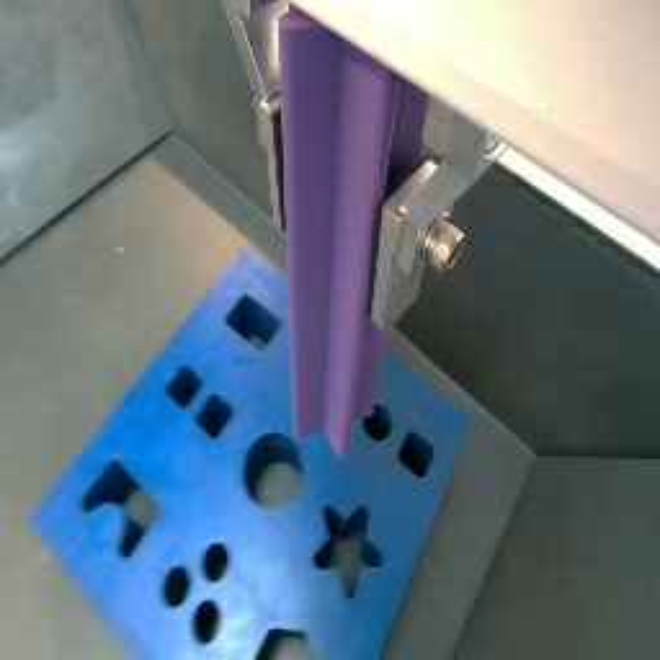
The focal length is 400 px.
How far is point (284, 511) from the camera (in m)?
0.278
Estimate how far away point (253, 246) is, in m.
0.446
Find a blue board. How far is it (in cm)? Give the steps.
Location: (194, 524)
Edges: (125, 402), (395, 610)
Span in pixels = √((395 - 125)² + (610 - 402)²) = 341 px
True span ≈ 22.5 cm
Distance from the camera = focal length × true span / span in pixels = 400 × 22.5 / 341 = 26.4 cm
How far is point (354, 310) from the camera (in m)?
0.143
